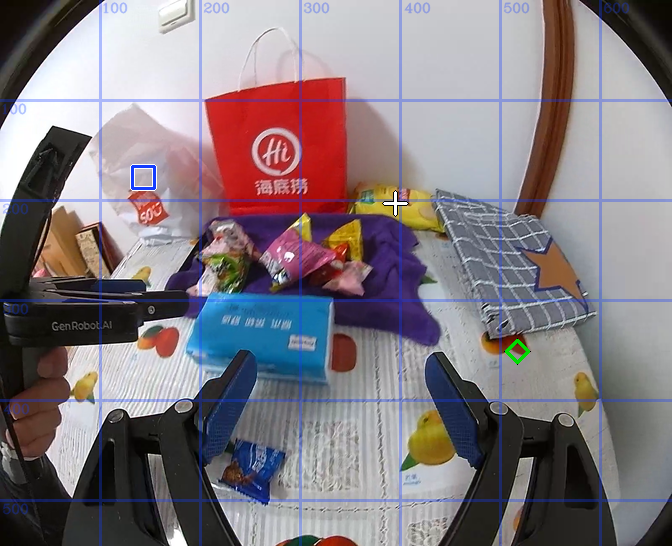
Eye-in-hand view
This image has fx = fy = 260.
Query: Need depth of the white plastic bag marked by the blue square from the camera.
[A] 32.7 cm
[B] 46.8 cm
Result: A
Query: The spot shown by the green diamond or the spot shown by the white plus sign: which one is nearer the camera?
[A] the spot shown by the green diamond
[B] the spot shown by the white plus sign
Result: A
